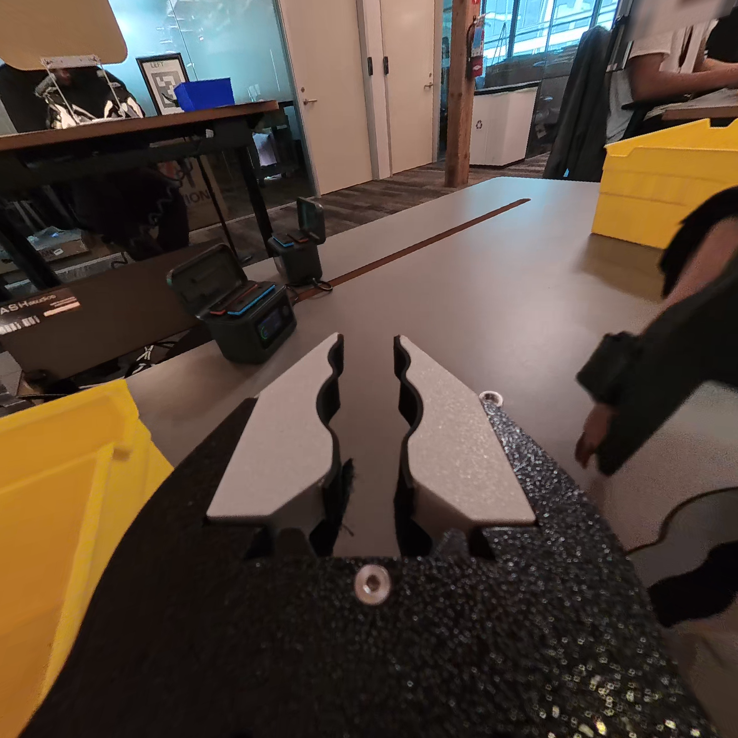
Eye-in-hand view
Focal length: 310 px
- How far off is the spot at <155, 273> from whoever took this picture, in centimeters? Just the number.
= 38.1
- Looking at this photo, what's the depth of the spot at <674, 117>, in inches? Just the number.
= 47.7
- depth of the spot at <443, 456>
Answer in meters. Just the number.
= 0.076
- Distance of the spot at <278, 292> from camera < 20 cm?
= no
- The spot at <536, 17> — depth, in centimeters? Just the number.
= 378.6
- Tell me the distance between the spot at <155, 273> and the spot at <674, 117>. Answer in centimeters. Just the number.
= 188.7
